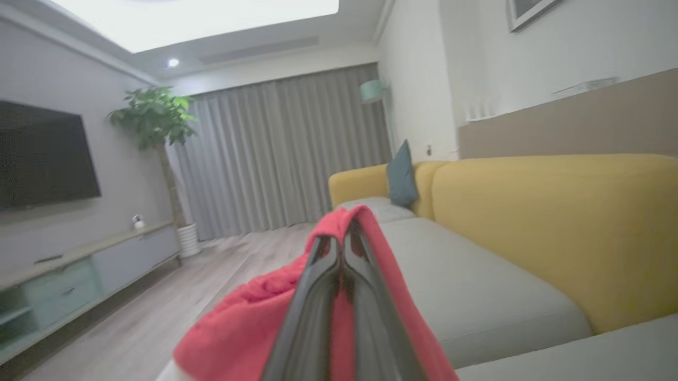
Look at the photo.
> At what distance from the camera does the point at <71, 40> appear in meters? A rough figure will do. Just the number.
2.1
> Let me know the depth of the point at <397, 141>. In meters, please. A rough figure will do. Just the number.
3.3
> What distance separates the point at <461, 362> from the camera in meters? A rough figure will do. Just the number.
0.6
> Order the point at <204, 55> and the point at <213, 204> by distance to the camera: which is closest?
point at <204, 55>
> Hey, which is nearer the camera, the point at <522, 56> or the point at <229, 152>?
point at <522, 56>
